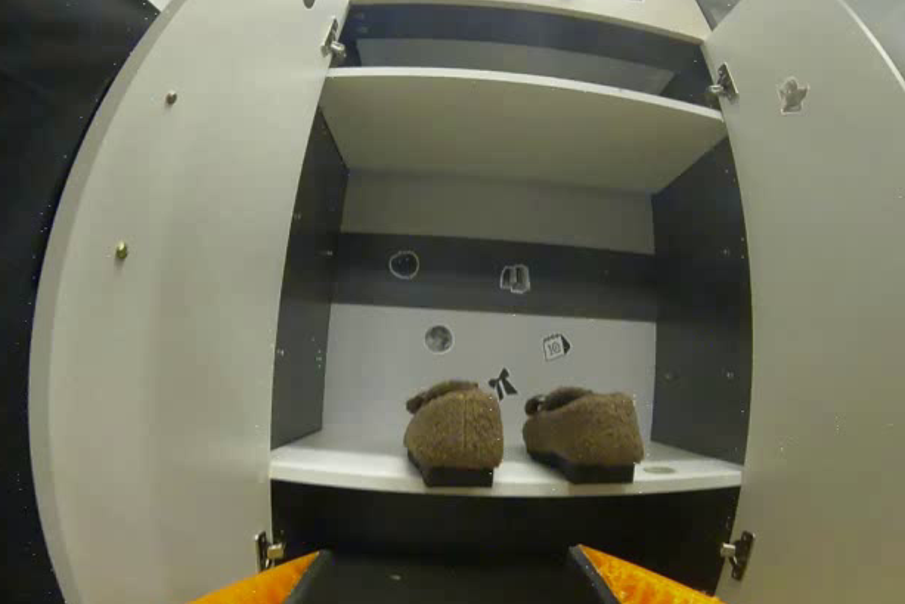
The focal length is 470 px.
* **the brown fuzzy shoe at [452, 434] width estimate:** 0.08 metres
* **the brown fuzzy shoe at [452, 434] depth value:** 0.36 metres
